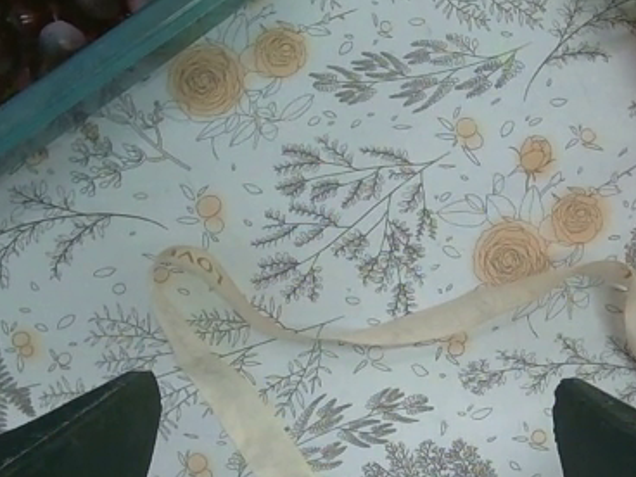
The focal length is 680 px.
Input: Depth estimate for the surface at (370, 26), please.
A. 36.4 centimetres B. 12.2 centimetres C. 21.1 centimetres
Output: A
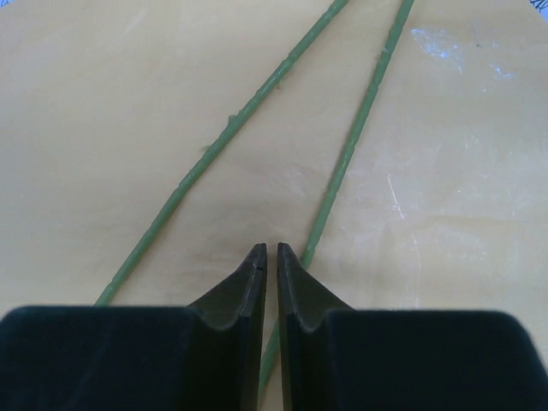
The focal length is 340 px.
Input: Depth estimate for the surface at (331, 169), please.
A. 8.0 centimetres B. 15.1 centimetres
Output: B
